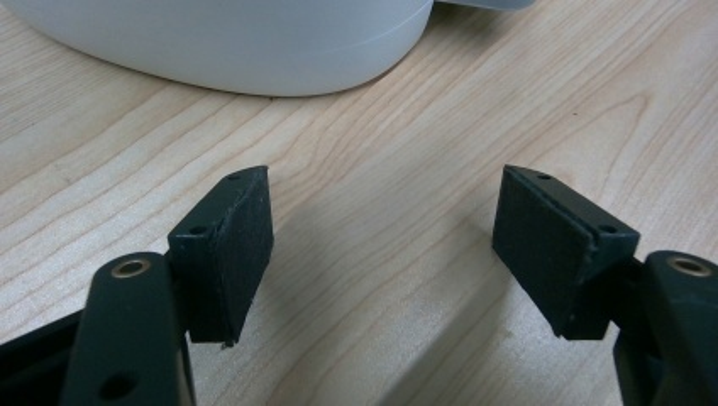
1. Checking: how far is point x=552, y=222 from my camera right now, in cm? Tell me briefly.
From the lens, point x=552, y=222 is about 7.2 cm away.
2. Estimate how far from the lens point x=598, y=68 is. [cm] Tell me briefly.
The depth of point x=598, y=68 is 13.8 cm.
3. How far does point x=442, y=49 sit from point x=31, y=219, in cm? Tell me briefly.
The real-world distance between point x=31, y=219 and point x=442, y=49 is approximately 14.8 cm.
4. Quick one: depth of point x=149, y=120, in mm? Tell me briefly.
Point x=149, y=120 appears at a camera distance of 125 mm.
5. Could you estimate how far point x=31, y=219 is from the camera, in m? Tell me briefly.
The z-distance from the camera to point x=31, y=219 is 0.109 m.
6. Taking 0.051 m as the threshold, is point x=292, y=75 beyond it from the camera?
yes
